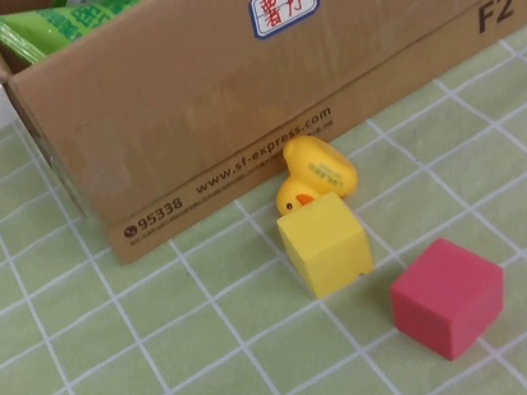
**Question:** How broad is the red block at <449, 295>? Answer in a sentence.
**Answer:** The physical width of the red block at <449, 295> comes out to 4.9 cm.

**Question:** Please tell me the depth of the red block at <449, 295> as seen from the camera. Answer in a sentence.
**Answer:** The distance from the camera to the red block at <449, 295> is 37.4 cm.

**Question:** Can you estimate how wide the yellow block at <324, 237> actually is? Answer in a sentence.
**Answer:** For the yellow block at <324, 237>, the width is 4.2 cm.

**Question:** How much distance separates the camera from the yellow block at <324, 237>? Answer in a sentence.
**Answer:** Along the camera's viewing axis, the yellow block at <324, 237> is 41.7 cm out.

